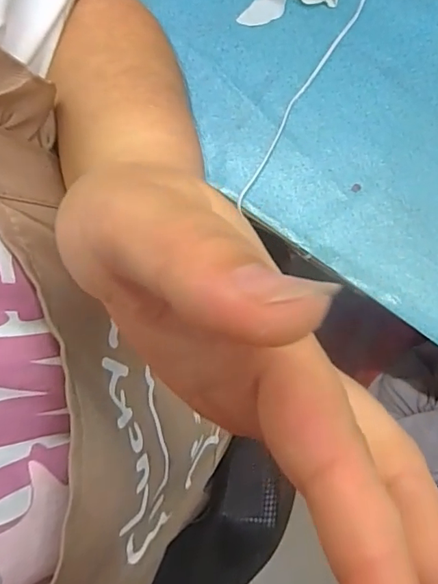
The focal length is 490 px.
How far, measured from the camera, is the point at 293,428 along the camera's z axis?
4.10 inches

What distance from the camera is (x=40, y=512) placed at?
0.668 ft

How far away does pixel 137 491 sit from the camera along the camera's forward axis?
0.757 ft

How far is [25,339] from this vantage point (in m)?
0.196

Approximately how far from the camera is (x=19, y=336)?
0.195 metres

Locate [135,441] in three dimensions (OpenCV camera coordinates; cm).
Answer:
(-3.2, 5.9, 23.4)

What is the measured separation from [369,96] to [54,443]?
52.8 centimetres

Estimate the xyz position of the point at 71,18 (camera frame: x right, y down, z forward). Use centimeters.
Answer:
(-7.5, -14.4, 24.4)

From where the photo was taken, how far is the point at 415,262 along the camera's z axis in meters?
0.556

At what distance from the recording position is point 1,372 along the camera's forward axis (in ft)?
0.619

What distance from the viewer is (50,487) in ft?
0.686

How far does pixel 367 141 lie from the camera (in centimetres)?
56.6

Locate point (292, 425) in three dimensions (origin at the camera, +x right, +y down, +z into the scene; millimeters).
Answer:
(16, 25, 104)
